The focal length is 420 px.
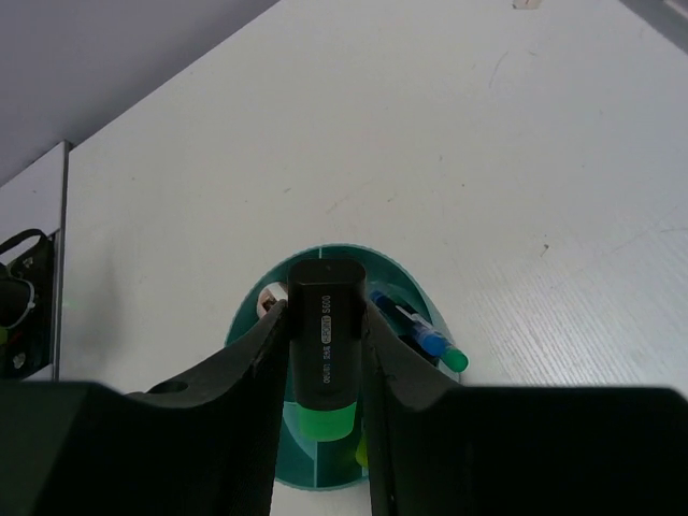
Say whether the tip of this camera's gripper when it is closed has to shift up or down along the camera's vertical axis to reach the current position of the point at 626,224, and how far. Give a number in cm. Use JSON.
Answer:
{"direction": "up", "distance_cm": 4.6}

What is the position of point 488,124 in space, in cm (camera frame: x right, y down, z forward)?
(13.0, -12.7, 37.8)

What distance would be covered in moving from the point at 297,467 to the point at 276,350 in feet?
0.555

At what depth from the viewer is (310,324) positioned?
136 mm

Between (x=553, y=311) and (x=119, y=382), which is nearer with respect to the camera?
(x=553, y=311)

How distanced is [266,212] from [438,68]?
0.760 feet

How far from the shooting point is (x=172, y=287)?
469 millimetres

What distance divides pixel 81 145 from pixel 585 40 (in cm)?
71.9

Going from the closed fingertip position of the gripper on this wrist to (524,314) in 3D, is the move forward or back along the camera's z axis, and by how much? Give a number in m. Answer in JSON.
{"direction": "forward", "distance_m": 0.157}

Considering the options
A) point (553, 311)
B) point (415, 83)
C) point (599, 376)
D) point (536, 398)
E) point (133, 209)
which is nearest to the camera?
point (536, 398)

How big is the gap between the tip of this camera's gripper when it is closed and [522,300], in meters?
0.213

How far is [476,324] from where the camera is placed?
12.53 inches

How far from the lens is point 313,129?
18.44 inches

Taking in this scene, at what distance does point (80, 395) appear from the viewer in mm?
34

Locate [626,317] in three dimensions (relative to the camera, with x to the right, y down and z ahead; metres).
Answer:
(0.189, 0.036, 0.279)

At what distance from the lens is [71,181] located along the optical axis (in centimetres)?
65.2

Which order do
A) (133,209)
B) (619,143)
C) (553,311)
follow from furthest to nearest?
(133,209), (619,143), (553,311)

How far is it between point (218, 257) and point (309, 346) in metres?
0.339

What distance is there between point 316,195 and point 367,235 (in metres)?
0.080

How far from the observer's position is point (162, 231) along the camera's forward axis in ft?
1.682

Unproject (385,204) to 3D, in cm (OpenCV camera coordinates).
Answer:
(3.8, -5.6, 39.2)

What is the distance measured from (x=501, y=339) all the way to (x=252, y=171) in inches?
12.87

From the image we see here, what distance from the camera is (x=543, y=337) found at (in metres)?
0.296

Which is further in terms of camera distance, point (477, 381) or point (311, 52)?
point (311, 52)

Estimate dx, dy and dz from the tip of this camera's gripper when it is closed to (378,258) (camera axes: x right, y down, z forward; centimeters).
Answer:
(2.8, -2.0, 11.9)

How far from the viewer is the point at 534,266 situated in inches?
12.45

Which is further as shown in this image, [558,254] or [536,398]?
[558,254]
